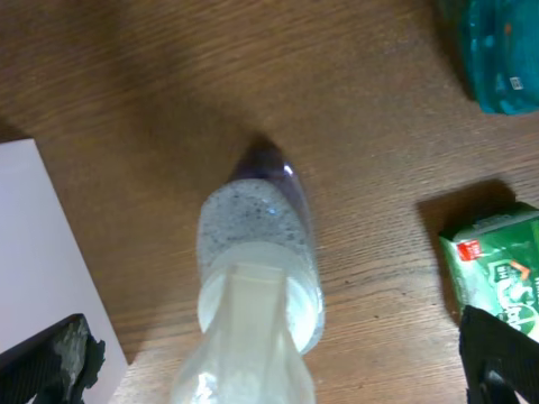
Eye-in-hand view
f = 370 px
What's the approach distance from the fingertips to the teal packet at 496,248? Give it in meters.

About 0.105 meters

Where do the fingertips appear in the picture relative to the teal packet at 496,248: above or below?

Below

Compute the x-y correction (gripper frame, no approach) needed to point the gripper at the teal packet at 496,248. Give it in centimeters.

Right by 13.4 centimeters, then down by 3.9 centimeters

